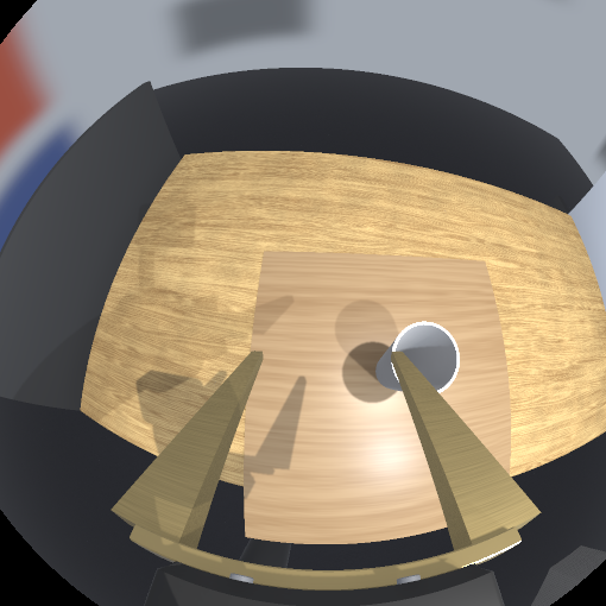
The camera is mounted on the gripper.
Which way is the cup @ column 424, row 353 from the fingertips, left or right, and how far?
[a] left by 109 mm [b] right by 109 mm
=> b
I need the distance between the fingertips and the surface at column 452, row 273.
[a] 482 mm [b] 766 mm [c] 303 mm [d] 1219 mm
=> c
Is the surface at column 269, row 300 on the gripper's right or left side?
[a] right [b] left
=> b
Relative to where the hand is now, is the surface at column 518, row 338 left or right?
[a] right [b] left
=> a
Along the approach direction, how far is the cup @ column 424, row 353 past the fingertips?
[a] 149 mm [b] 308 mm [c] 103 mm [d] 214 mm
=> c
